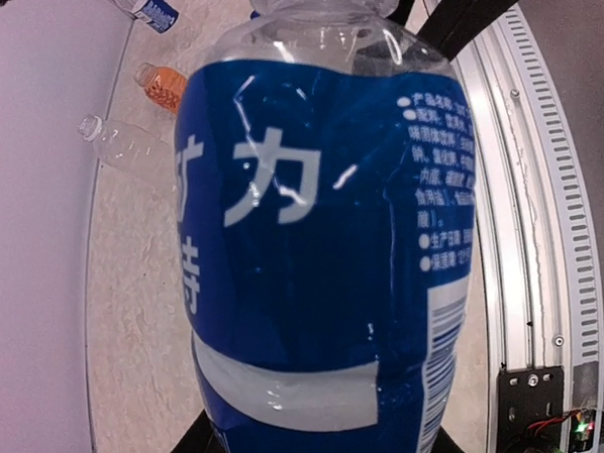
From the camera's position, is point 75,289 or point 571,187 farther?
point 75,289

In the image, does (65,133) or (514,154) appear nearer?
(514,154)

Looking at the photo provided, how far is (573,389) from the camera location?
0.260 meters

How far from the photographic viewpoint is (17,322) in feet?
1.674

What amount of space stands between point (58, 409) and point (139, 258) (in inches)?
15.31

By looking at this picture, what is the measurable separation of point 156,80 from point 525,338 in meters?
0.603

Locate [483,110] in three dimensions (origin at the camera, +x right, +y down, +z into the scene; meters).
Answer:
(0.206, -0.132, 0.356)

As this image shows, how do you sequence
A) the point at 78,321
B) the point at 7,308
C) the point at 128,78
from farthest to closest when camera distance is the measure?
1. the point at 128,78
2. the point at 78,321
3. the point at 7,308

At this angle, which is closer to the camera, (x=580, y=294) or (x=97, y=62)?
(x=580, y=294)

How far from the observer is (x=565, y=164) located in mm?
304

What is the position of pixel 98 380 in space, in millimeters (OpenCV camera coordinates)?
(-398, 302, 575)

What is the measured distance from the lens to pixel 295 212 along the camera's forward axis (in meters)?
0.046

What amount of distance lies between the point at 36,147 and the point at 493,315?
2.730ft

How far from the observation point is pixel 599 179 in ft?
0.930

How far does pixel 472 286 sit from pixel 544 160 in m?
0.157

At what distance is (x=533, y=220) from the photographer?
0.313 metres

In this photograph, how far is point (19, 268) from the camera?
0.534 metres

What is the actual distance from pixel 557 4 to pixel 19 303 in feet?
3.300

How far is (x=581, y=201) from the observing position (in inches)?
11.43

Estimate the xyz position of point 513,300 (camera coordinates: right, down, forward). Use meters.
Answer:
(0.212, 0.075, 0.310)

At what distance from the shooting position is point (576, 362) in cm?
26.5

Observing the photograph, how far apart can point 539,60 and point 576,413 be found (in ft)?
1.311

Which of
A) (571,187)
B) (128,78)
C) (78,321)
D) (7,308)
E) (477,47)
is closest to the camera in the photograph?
(571,187)
